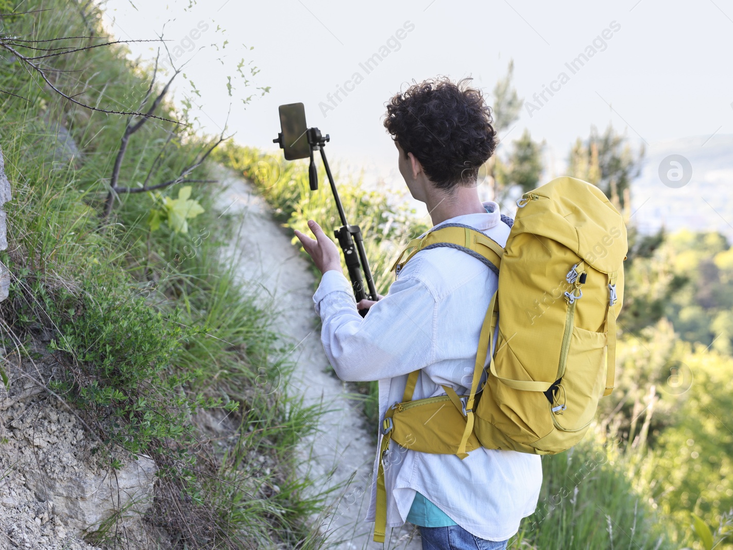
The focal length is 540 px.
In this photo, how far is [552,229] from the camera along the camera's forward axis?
149 cm

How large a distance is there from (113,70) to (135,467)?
3492 millimetres

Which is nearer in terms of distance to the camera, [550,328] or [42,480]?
[550,328]

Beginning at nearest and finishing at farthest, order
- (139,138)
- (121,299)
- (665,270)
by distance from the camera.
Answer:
(121,299) < (139,138) < (665,270)

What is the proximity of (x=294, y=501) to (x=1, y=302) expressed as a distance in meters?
1.79

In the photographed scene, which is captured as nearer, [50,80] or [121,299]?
[121,299]

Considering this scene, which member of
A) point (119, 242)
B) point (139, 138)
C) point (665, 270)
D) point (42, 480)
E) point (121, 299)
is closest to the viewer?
point (42, 480)

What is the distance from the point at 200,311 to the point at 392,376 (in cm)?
226

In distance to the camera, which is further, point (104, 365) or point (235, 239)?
point (235, 239)

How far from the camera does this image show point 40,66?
2898mm

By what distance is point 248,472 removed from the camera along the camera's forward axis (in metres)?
2.83

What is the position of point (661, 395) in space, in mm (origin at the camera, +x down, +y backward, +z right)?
(4224, -18854, 10342)

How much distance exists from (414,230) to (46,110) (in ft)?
10.4

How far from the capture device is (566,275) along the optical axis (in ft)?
4.87

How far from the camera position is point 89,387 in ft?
6.92

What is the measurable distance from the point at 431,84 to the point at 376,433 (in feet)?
9.54

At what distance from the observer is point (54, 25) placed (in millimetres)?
3745

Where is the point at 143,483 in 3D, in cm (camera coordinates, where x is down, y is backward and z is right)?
(86, -222, -92)

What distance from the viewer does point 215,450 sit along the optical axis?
2.88m

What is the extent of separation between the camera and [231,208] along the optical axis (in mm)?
5200

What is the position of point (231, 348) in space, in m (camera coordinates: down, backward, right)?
(0.49, -3.60, -0.91)

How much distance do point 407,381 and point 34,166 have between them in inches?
88.8

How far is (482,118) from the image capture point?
1757 millimetres
